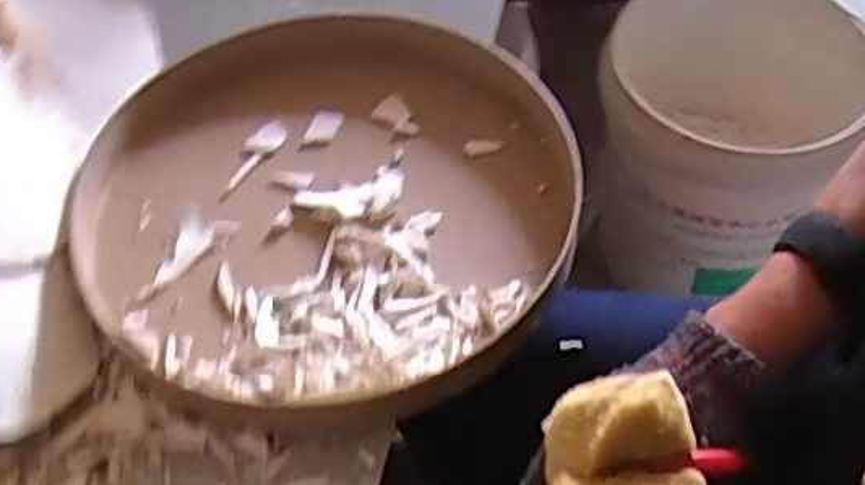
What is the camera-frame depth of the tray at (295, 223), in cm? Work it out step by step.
Opposite edges: (65, 223), (578, 223)
Real size across the view ≈ 32.2 cm
Size in the image = 578 − 65 = 513 px
Focal length ≈ 910 px
Distance = focal length × real size / size in the image = 910 × 32.2 / 513 = 57.1 cm
